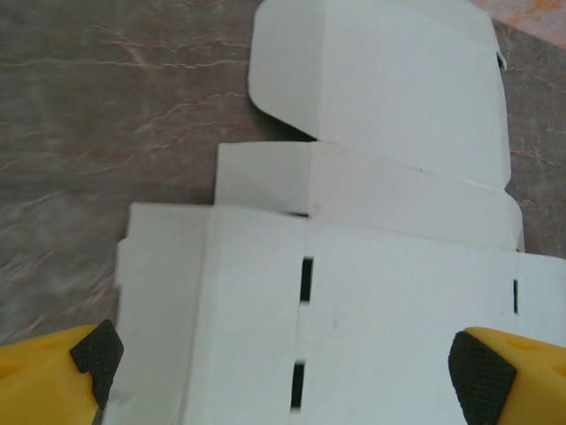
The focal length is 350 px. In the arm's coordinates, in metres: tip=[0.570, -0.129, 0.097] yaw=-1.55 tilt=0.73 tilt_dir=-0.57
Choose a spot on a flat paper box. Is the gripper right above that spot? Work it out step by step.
Flat paper box: pixel (381, 293)
Spot straight below the gripper: (229, 317)
Error right in the picture ≈ 0.077 m
Error up in the picture ≈ 0.005 m
Picture right, in the arm's axes = (cos(yaw), sin(yaw)) = (cos(-1.55), sin(-1.55)) = (0.021, -1.000)
Picture up, in the arm's axes = (-sin(yaw), cos(yaw)) = (1.000, 0.021)
Move = error right × picture right + error up × picture up = 0.077 × (0.021, -1.000) + 0.005 × (1.000, 0.021) = (0.007, -0.077) m
Target = tip + move = (0.570, -0.129) + (0.007, -0.077) = (0.577, -0.206) m
Distance to move = √(0.007² + (-0.077)²) = 0.077 m
Lined up (within 0.02 m)? 0.077 ≥ 0.02, so no
